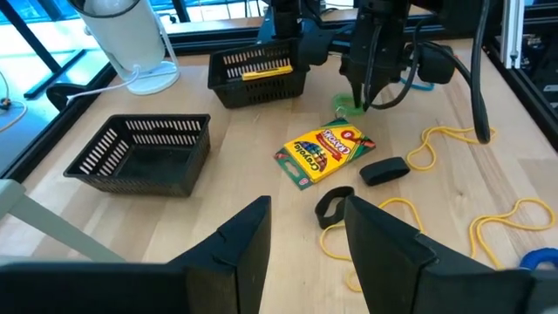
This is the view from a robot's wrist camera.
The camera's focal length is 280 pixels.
Seen from the camera, the small black clip at x=383, y=170 lies at a depth of 0.325 m.
Looking through the camera, the crayon box at x=324, y=153 is about 0.363 m away.
The crayon box at x=324, y=153 and the small black clip at x=383, y=170 sit about 0.075 m from each other.
The estimated length of the crayon box at x=324, y=153 is 0.116 m.
